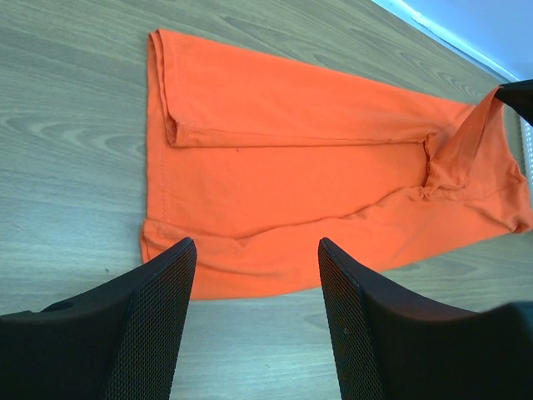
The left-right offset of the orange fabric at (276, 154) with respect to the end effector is 15 mm right.
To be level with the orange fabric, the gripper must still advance 183 mm.
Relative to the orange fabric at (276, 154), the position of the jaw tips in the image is lower.
